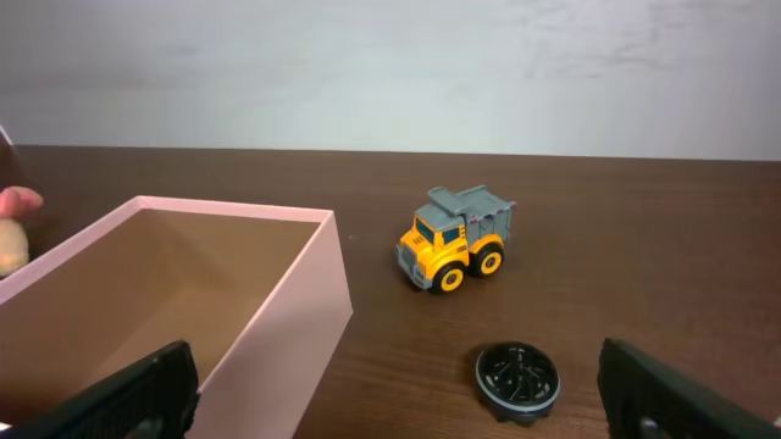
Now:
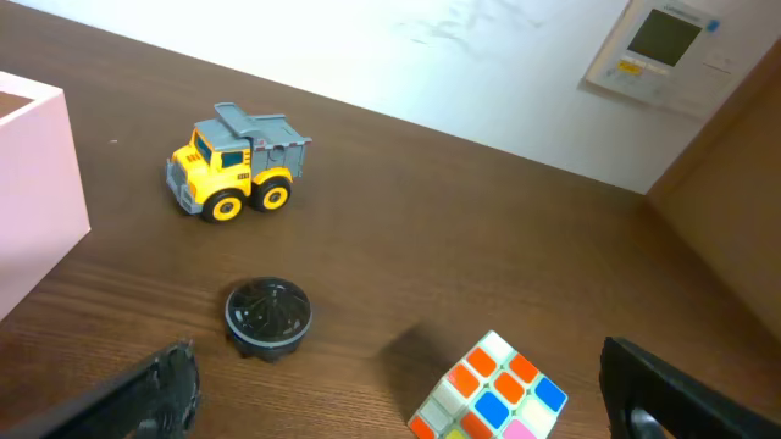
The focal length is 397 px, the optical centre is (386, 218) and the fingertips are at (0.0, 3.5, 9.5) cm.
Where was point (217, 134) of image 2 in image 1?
[435, 217]
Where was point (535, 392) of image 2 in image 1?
out of view
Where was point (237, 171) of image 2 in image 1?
[456, 245]
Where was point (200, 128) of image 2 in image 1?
[420, 214]
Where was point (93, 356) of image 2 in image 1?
[380, 420]
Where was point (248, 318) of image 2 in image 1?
[499, 383]
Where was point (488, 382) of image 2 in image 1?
out of view
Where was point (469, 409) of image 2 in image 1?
out of view
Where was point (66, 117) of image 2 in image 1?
[336, 229]
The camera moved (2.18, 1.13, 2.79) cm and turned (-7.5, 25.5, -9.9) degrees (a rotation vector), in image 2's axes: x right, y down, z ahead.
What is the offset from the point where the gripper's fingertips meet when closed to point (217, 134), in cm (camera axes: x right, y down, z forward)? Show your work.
Same point in image 1: (435, 217)
Lens distortion: small
Corrected for the turn = (435, 217) rotated by (7.5, -25.5, 9.9) degrees = (258, 156)
Shift in x = 258 - 217 = 41 px
Pixels from centre = 258 - 386 = -128 px
Depth = (focal length * move right - pixels from centre * move ahead) / shift = (397 * 2.18 - (-128) * 2.79) / 41 = (865.46 - (-357.12)) / 41 = 1222.58 / 41 = 29.8 cm
Right of the camera = (x - centre x) * depth / focal length = (217 - 386) * 29.8 / 397 = -12.7 cm
Down from the camera = (y - centre y) * depth / focal length = (134 - 218) * 29.8 / 397 = -6.3 cm
Offset = (right, down, depth) - fingertips = (-12.7, -6.3, 29.8) - (0.0, 3.5, 9.5) = (-12.7, -9.8, 20.3) cm
Between the fingers? no
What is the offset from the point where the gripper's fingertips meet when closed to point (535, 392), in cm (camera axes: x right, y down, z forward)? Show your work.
Same point in image 1: out of view, so can't triangulate
Depth by eye: about 21.7 cm
Right of the camera = (x - centre x) * depth / focal length = (535 - 386) * 21.7 / 397 = 8.1 cm
Down from the camera = (y - centre y) * depth / focal length = (392 - 218) * 21.7 / 397 = 9.5 cm
Offset = (right, down, depth) - fingertips = (8.1, 9.5, 21.7) - (0.0, 3.5, 9.5) = (8.1, 6.0, 12.2) cm
Between the fingers? no
